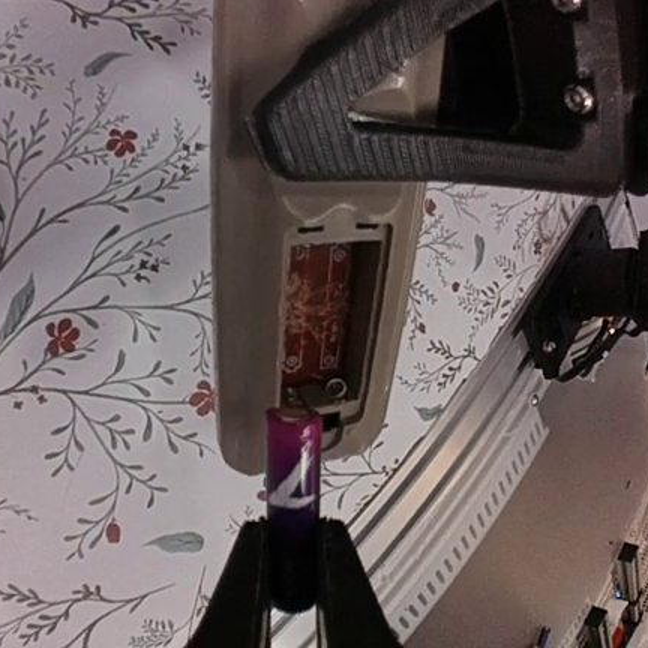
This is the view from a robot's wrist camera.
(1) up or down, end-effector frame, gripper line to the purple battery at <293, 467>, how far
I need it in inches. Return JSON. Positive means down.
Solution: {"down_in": -0.8}
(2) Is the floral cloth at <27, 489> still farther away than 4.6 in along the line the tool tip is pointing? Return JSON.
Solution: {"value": false}
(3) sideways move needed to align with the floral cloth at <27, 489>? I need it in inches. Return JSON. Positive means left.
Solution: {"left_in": 4.4}
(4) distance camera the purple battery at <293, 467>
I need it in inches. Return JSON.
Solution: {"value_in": 3.4}
